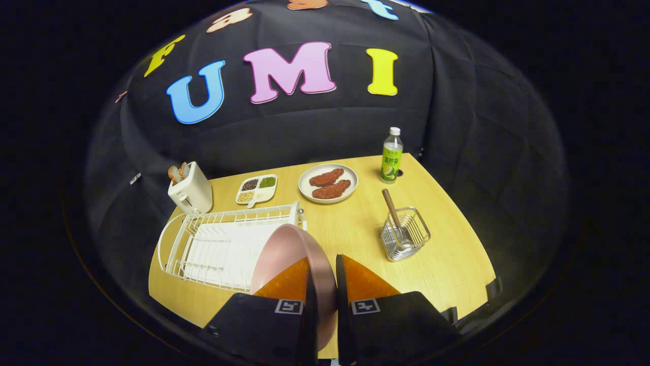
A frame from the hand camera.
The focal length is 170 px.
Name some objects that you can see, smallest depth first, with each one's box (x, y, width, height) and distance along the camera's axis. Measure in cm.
1. metal wire basket: [381, 206, 50, 55], 34.4 cm
2. white dish rack: [157, 201, 150, 91], 37.8 cm
3. white toaster: [168, 162, 45, 53], 42.5 cm
4. green bottle: [380, 127, 23, 57], 45.2 cm
5. brown steak: [312, 179, 39, 20], 51.7 cm
6. white divided tray: [235, 174, 43, 34], 53.8 cm
7. white plate: [298, 164, 61, 39], 55.0 cm
8. brown steak: [309, 168, 35, 19], 56.5 cm

